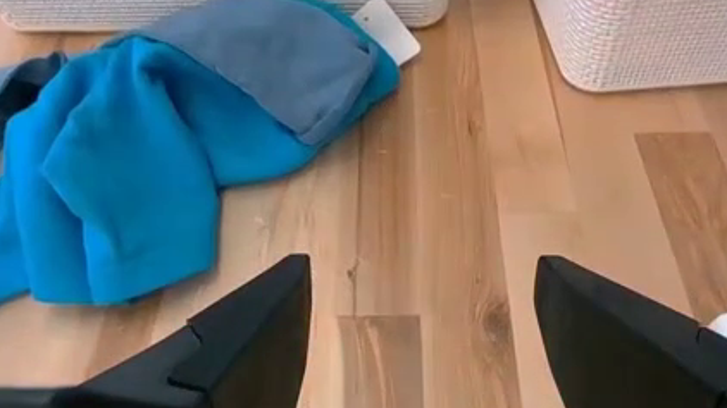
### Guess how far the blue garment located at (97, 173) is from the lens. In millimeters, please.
Around 277 millimeters.

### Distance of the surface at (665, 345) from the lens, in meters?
It's 0.068 meters away.

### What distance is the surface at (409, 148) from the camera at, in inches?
I'd estimate 13.1 inches.

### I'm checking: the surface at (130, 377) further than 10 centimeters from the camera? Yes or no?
No.

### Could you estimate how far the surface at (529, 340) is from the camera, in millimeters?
About 263 millimeters.

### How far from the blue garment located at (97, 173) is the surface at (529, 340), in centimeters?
I'd say 22.5 centimeters.

